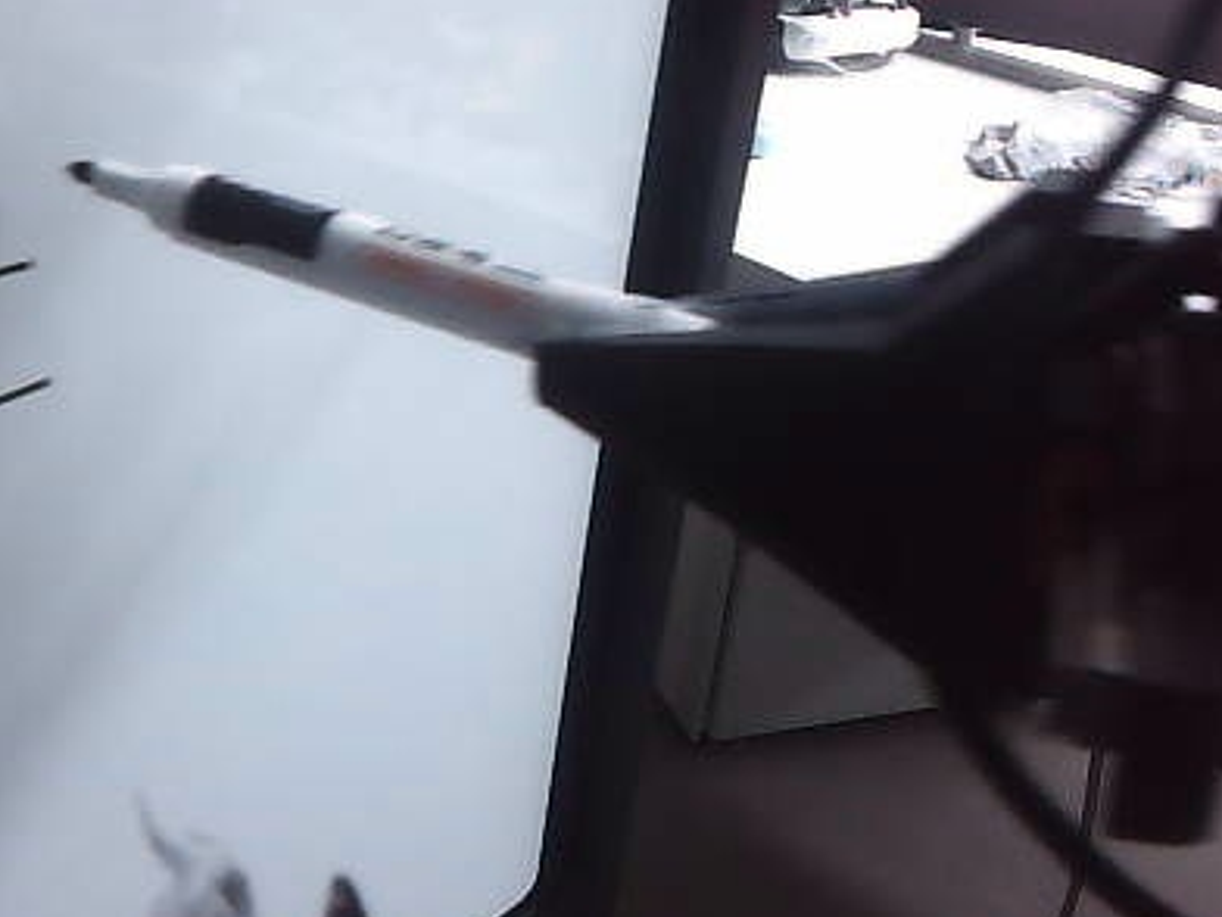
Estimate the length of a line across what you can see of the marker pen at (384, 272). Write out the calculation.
Physical size ≈ 1.4 cm
Opposite edges: (376, 307), (396, 229)
Apparent size = √((396 − 376)² + (307 − 229)²) = 81 px
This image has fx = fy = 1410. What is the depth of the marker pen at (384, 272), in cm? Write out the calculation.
Distance = focal length × physical size / apparent size = 1410 × 1.4 / 81 = 24.4 cm
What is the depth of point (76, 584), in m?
0.34
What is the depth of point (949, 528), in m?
0.19
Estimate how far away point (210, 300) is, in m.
0.34
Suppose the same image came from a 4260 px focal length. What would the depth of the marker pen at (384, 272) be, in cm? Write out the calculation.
Distance = focal length × physical size / apparent size = 4260 × 1.4 / 81 = 73.6 cm
